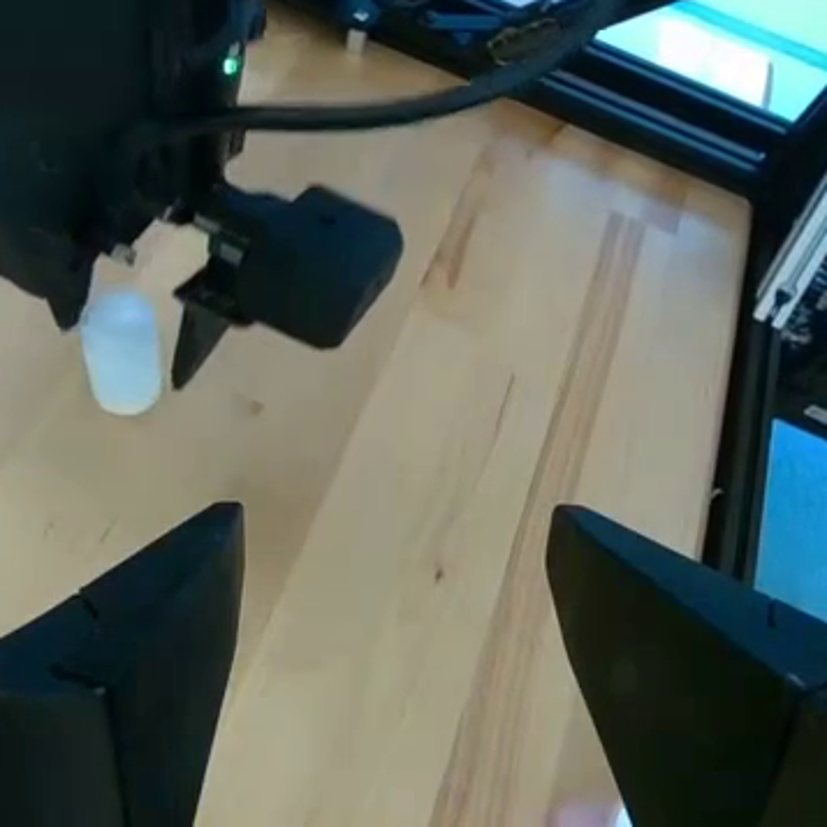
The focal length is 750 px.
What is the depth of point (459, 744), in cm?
32.1
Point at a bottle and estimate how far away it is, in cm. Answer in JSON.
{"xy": [119, 320], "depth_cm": 32.2}
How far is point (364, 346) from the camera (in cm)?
40.9
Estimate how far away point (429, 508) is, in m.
0.370
